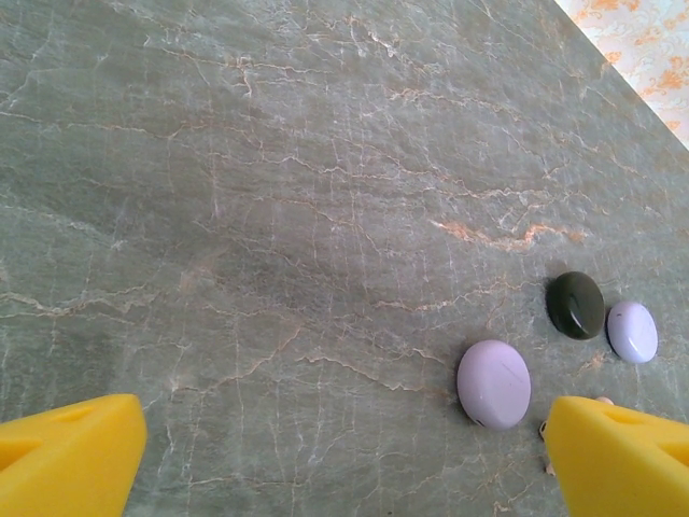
1. Quick one: depth of the pale purple disc at (x=632, y=331) in centimetres?
32.5 cm.
2. Determine the distance from the black disc at (x=576, y=305) to pixel (x=383, y=400). [centimetres]
16.6 cm.
3. Please report the distance between the lens and the black disc at (x=576, y=305). [centimetres]
29.1 cm.
4. Which object has the greater depth, pixel (x=383, y=400) or pixel (x=108, y=411)?
Pixel (x=383, y=400).
5. I want the one farther from the camera, pixel (x=379, y=353) or pixel (x=98, y=209).
Pixel (x=379, y=353).
6. Camera distance of pixel (x=671, y=41) in centimetres?
45.6 cm.
7. If I'm looking through this camera, how far away is pixel (x=241, y=465) in centimetres?
17.1 cm.
